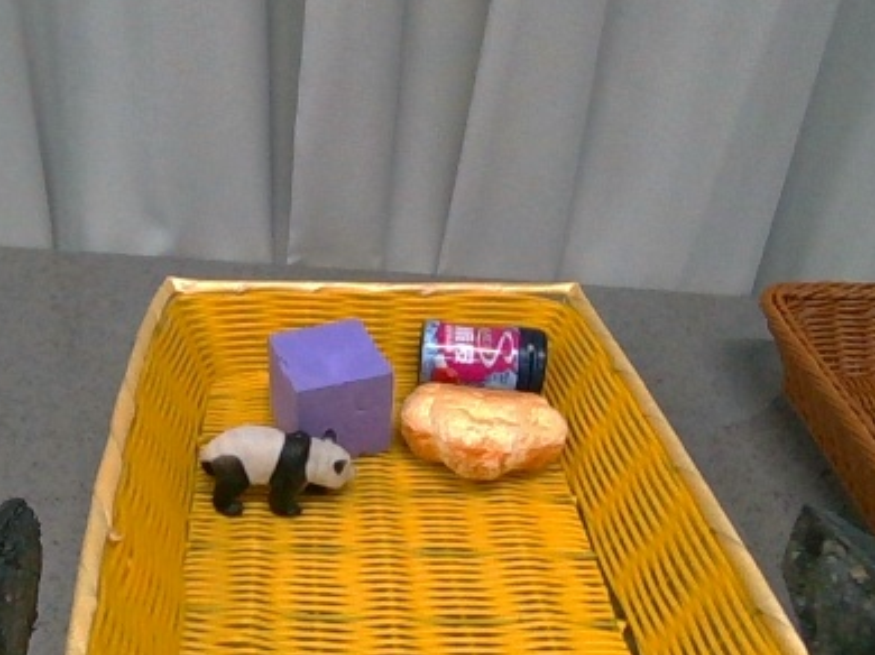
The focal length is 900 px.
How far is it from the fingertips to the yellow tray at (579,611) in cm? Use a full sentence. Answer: The yellow tray lies roughly 36.7 centimetres from the fingertips.
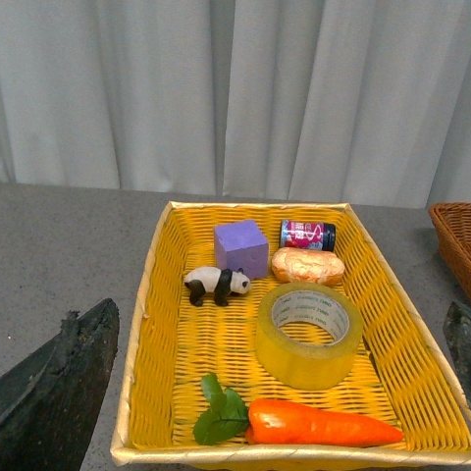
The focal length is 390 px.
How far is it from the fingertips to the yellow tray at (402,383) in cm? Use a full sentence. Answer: The yellow tray at (402,383) lies roughly 33.3 centimetres from the fingertips.
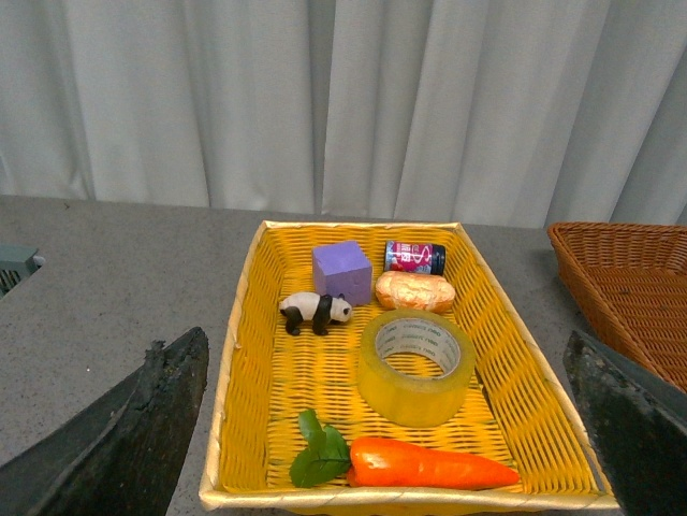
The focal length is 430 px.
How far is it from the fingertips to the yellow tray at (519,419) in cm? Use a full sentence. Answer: The yellow tray at (519,419) lies roughly 33.3 centimetres from the fingertips.
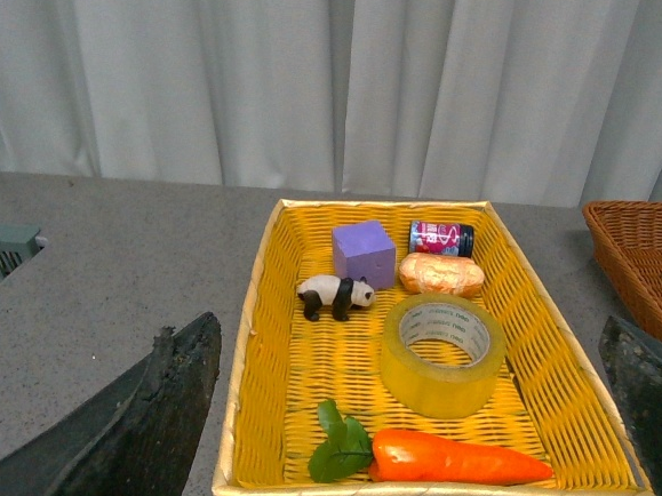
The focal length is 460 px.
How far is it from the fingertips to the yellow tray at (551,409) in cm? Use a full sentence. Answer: The yellow tray lies roughly 33.4 centimetres from the fingertips.
